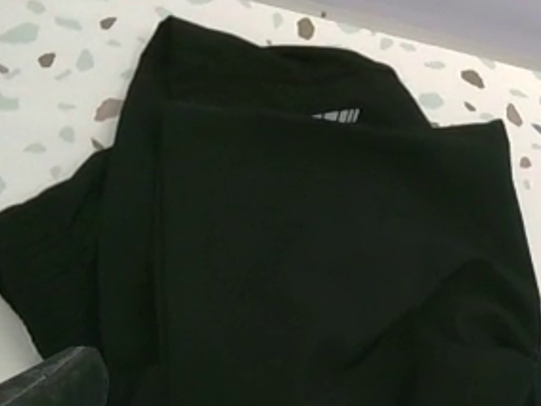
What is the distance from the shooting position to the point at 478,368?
0.359m

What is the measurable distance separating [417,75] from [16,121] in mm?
266

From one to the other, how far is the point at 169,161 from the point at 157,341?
9.6 cm

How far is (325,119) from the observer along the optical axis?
435 millimetres

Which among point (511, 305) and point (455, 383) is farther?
point (511, 305)

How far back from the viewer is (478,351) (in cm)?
36.4

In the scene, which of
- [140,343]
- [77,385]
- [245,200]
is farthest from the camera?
[245,200]

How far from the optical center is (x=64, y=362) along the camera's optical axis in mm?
133

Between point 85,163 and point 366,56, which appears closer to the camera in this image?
point 85,163

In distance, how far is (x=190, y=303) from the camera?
35.4 cm

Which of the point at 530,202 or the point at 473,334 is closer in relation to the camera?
the point at 473,334

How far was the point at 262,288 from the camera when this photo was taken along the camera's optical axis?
0.356m

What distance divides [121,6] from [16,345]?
23.3cm

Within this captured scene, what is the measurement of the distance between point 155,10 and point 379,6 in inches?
6.43

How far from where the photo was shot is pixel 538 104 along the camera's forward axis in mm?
542

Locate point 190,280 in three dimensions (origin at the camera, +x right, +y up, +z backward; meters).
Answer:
(-0.037, -0.037, -0.360)

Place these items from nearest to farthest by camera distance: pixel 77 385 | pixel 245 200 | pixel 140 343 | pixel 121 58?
1. pixel 77 385
2. pixel 140 343
3. pixel 245 200
4. pixel 121 58

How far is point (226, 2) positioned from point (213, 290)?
24.2cm

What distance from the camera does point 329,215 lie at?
15.34 inches

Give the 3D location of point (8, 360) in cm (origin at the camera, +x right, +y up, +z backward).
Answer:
(-12.4, -7.5, -36.7)

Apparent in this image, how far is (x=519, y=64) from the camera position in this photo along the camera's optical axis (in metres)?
0.566

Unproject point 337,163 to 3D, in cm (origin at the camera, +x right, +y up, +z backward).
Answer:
(3.8, 2.2, -41.6)

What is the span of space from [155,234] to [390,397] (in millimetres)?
139
